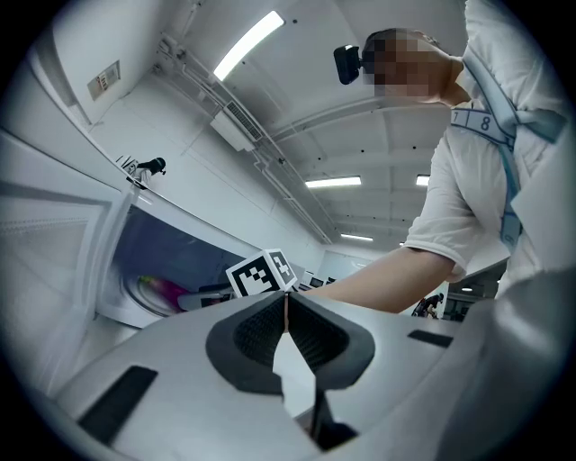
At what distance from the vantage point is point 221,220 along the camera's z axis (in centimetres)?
286.0

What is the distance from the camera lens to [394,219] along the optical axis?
4.08m

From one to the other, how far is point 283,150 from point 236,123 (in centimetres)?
145.5

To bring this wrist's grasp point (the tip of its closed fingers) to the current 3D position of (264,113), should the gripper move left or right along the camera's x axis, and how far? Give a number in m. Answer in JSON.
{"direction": "left", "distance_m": 0.475}

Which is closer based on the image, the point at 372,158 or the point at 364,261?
the point at 372,158

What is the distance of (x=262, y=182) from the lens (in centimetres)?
352.2

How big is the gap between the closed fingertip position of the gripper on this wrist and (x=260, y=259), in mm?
92

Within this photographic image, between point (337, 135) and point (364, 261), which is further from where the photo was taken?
point (364, 261)

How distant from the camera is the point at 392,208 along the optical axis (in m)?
3.63

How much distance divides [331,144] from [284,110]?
3.925ft

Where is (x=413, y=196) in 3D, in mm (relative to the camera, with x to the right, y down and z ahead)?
(3331, -837, 2798)

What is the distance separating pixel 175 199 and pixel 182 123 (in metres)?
1.48

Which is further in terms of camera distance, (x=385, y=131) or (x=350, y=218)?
(x=350, y=218)

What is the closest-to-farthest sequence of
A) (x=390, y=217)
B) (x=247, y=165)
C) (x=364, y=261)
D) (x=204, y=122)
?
1. (x=204, y=122)
2. (x=247, y=165)
3. (x=390, y=217)
4. (x=364, y=261)

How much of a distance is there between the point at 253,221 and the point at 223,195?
39.41 inches

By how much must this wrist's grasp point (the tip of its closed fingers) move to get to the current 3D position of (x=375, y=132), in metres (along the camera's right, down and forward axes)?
(1.594, -1.797, 1.811)

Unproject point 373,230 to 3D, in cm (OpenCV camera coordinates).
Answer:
(359.4, 7.5, 512.7)

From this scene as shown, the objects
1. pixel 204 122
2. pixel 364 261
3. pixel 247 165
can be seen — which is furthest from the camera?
pixel 364 261

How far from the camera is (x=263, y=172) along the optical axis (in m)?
3.01

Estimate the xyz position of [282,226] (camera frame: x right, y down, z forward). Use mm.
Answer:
(-179, -58, 4280)

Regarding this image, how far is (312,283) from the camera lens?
7.940 feet

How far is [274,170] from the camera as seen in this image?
3383mm

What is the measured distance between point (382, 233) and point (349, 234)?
59.28 inches

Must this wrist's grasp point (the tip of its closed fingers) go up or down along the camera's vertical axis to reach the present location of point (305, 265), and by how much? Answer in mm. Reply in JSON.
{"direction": "down", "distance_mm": 1511}

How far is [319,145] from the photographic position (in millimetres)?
2726

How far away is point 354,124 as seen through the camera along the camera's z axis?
6.443 ft

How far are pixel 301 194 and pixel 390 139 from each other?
2.89 metres
